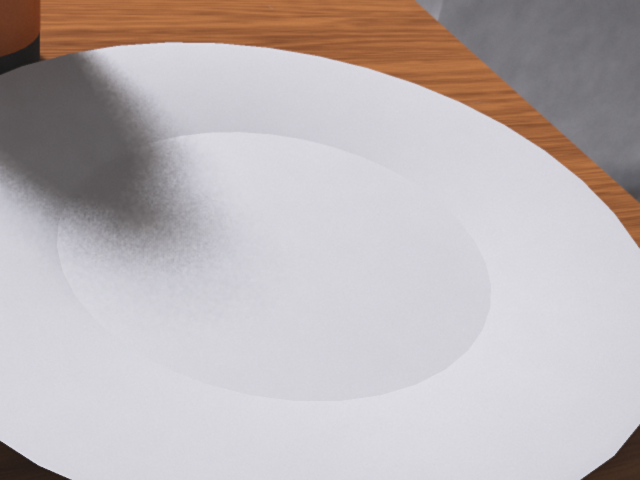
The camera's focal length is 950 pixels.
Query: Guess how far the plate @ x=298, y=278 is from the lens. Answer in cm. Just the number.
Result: 28.1
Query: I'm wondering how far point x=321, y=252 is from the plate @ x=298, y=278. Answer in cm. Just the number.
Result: 1.6
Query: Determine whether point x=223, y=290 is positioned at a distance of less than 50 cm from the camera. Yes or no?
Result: yes
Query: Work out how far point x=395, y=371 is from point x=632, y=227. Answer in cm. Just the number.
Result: 13.9
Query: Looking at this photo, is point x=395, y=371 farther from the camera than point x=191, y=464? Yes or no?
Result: yes
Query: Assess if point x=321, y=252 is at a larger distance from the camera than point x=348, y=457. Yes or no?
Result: yes
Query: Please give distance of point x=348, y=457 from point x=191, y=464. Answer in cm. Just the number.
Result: 3.7
